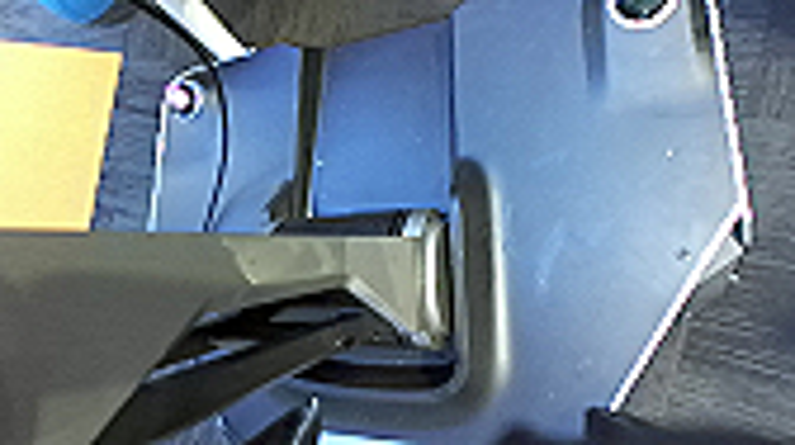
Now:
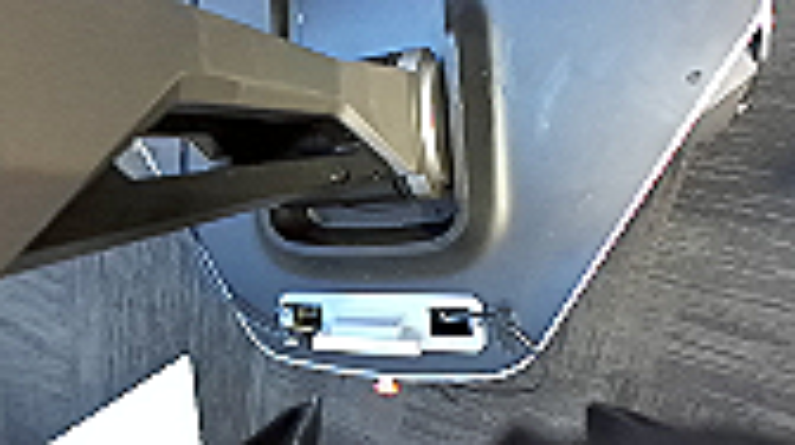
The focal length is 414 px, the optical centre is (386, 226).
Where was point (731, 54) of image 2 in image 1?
[715, 237]
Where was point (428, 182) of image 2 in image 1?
[428, 335]
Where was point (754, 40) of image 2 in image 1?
[736, 229]
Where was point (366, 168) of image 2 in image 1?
[368, 329]
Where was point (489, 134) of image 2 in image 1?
[491, 288]
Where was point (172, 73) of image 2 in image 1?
[203, 299]
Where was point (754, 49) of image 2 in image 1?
[739, 234]
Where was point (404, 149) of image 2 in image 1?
[407, 310]
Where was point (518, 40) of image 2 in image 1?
[518, 205]
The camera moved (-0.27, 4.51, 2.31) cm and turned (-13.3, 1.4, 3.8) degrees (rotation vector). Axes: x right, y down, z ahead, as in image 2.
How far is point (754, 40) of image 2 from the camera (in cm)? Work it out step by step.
Same point in image 1: (736, 229)
Lens distortion: small
With the camera's turn undone = (736, 229) rotated by (13.3, -1.4, -3.8) degrees = (726, 109)
Shift in y = 109 - 40 = 69 px
Pixels from centre = 109 - 226 = -117 px
Depth = (focal length * move down - pixels from centre * move ahead) / shift = (414 * 4.51 - (-117) * 2.31) / 69 = (1867.14 - (-270.27)) / 69 = 2137.41 / 69 = 31.0 cm
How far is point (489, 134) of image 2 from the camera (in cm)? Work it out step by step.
Same point in image 1: (491, 288)
Lens distortion: small
With the camera's turn undone = (491, 288) rotated by (13.3, -1.4, -3.8) degrees = (480, 185)
Shift in y = 185 - 134 = 51 px
Pixels from centre = 185 - 226 = -41 px
Depth = (focal length * move down - pixels from centre * move ahead) / shift = (414 * 4.51 - (-41) * 2.31) / 51 = (1867.14 - (-94.71)) / 51 = 1961.85 / 51 = 38.5 cm
